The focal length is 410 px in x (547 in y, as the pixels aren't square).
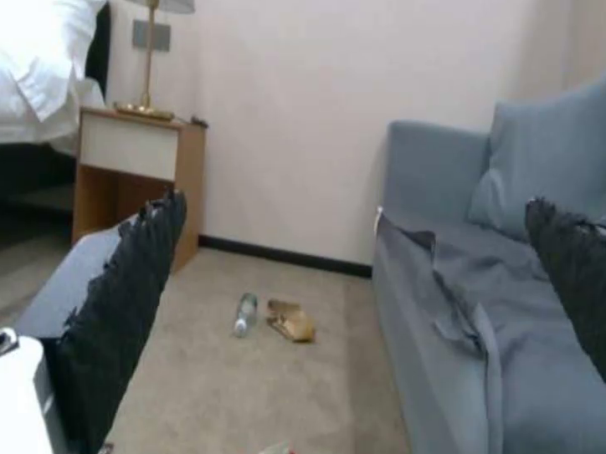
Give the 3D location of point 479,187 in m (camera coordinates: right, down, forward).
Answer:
(0.725, -0.122, 1.658)

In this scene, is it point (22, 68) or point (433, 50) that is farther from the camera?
point (433, 50)

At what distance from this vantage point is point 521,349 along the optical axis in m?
0.52

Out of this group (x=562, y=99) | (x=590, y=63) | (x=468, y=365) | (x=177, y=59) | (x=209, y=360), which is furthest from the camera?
(x=177, y=59)

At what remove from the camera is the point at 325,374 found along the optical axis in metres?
1.15

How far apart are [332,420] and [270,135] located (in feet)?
3.85

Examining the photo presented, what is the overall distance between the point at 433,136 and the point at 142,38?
1.36 meters

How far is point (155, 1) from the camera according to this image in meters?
1.58

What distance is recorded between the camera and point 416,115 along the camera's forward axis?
6.128ft

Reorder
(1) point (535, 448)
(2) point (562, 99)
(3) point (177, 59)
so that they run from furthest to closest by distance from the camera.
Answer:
(3) point (177, 59) → (2) point (562, 99) → (1) point (535, 448)

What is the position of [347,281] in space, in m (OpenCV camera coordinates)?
(0.207, 0.184, 1.882)

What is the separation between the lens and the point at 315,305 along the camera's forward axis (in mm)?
1560

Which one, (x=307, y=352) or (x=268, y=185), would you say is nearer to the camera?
(x=307, y=352)

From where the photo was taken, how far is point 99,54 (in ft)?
6.13

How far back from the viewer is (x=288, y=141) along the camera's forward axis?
6.287ft

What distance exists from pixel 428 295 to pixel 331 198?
3.899 ft

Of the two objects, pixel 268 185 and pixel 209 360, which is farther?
pixel 268 185

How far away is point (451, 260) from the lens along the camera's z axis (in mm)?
871

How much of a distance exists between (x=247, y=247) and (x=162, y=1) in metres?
0.87

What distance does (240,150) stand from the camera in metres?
1.93

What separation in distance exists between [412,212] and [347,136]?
0.41m

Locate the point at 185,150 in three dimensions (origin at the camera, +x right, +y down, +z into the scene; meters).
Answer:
(-0.457, -0.225, 1.618)

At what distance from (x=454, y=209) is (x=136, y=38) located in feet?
5.04
